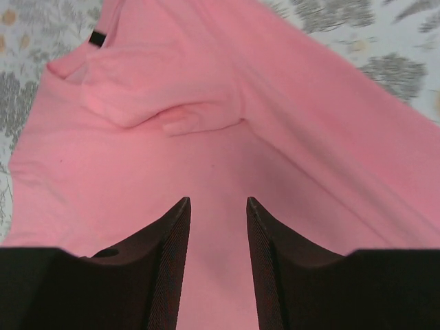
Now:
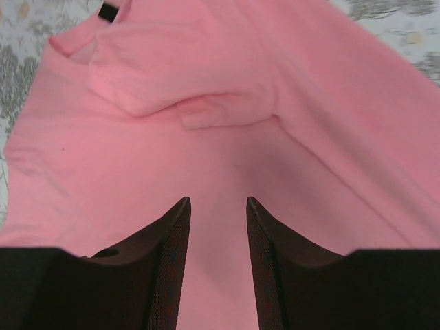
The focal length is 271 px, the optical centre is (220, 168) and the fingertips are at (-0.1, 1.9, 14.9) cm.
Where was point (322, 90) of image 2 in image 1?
[283, 95]
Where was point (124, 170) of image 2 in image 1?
[115, 177]
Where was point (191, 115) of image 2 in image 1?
[171, 123]
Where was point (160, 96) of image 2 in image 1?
[144, 108]
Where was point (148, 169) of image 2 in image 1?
[137, 174]
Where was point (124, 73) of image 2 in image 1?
[112, 90]
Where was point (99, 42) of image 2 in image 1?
[90, 65]
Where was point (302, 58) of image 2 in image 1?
[263, 69]
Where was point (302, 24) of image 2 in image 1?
[263, 39]
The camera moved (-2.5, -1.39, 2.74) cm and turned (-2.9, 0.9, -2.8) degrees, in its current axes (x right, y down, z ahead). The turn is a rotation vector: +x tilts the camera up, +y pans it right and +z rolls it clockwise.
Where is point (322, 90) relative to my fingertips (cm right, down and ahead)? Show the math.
Same point in image 1: (283, 95)
Lens distortion: small
Without the rotation = (283, 95) rotated by (2.9, -0.9, 2.8) degrees = (283, 83)
Shift in x = 283 - 322 = -39 px
Pixels from centre = 283 - 220 = 63 px
Depth = (focal length · move right - pixels from centre · move ahead) / shift = (271 · (-2.5) - 63 · 2.74) / (-39) = (-677.5 - 172.62) / (-39) = -850.12 / (-39) = 21.8 cm
Right of the camera = (x - centre x) · depth / focal length = (322 - 220) · 21.8 / 271 = 8.2 cm
Down from the camera = (y - centre y) · depth / focal length = (90 - 168) · 21.8 / 271 = -6.3 cm
Offset = (right, down, depth) - fingertips = (8.2, -6.3, 21.8) - (-0.1, 1.9, 14.9) = (8.3, -8.2, 6.9) cm
Between the fingers? no
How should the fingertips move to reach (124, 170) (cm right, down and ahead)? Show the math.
Same point in image 1: (115, 177)
Lens distortion: small
Without the rotation = (115, 177) rotated by (2.9, -0.9, 2.8) degrees = (110, 158)
Shift in x = 110 - 124 = -14 px
Pixels from centre = 110 - 220 = -110 px
Depth = (focal length · move right - pixels from centre · move ahead) / shift = (271 · (-2.5) - (-110) · 2.74) / (-14) = (-677.5 - (-301.4)) / (-14) = -376.1 / (-14) = 26.9 cm
Right of the camera = (x - centre x) · depth / focal length = (124 - 220) · 26.9 / 271 = -9.5 cm
Down from the camera = (y - centre y) · depth / focal length = (170 - 168) · 26.9 / 271 = 0.2 cm
Offset = (right, down, depth) - fingertips = (-9.5, 0.2, 26.9) - (-0.1, 1.9, 14.9) = (-9.4, -1.7, 12.0) cm
Between the fingers? no
